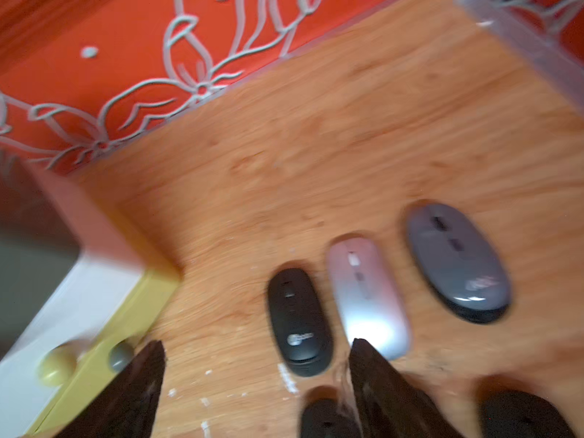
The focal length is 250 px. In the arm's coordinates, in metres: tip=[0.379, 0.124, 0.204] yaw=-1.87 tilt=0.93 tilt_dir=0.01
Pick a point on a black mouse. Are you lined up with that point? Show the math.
Black mouse: pixel (298, 320)
Spot straight below the gripper: (324, 340)
Offset right in the picture ≈ -0.024 m
Offset up in the picture ≈ 0.017 m
Picture right, in the arm's axes = (cos(yaw), sin(yaw)) = (cos(-1.87), sin(-1.87)) = (-0.295, -0.956)
Picture up, in the arm's axes = (-sin(yaw), cos(yaw)) = (0.956, -0.295)
Move = offset right × picture right + offset up × picture up = -0.024 × (-0.295, -0.956) + 0.017 × (0.956, -0.295) = (0.023, 0.018) m
Target = tip + move = (0.379, 0.124) + (0.023, 0.018) = (0.402, 0.142) m
Length of the move = √(0.023² + 0.018²) = 0.029 m
Lined up (within 0.02 m)? 0.029 ≥ 0.02, so no
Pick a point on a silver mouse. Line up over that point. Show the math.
Silver mouse: pixel (369, 302)
Spot straight below the gripper: (324, 340)
Offset right in the picture ≈ 0.045 m
Offset up in the picture ≈ 0.032 m
Picture right, in the arm's axes = (cos(yaw), sin(yaw)) = (cos(-1.87), sin(-1.87)) = (-0.295, -0.956)
Picture up, in the arm's axes = (-sin(yaw), cos(yaw)) = (0.956, -0.295)
Move = offset right × picture right + offset up × picture up = 0.045 × (-0.295, -0.956) + 0.032 × (0.956, -0.295) = (0.017, -0.052) m
Target = tip + move = (0.379, 0.124) + (0.017, -0.052) = (0.396, 0.072) m
Length of the move = √(0.017² + (-0.052)²) = 0.055 m
Lined up before the move (within 0.02 m)? 0.055 ≥ 0.02, so no
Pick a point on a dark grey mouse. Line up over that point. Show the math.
Dark grey mouse: pixel (459, 263)
Spot straight below the gripper: (324, 340)
Offset right in the picture ≈ 0.124 m
Offset up in the picture ≈ 0.060 m
Picture right, in the arm's axes = (cos(yaw), sin(yaw)) = (cos(-1.87), sin(-1.87)) = (-0.295, -0.956)
Picture up, in the arm's axes = (-sin(yaw), cos(yaw)) = (0.956, -0.295)
Move = offset right × picture right + offset up × picture up = 0.124 × (-0.295, -0.956) + 0.060 × (0.956, -0.295) = (0.021, -0.136) m
Target = tip + move = (0.379, 0.124) + (0.021, -0.136) = (0.400, -0.012) m
Length of the move = √(0.021² + (-0.136)²) = 0.138 m
Lined up before the move (within 0.02 m)? 0.138 ≥ 0.02, so no
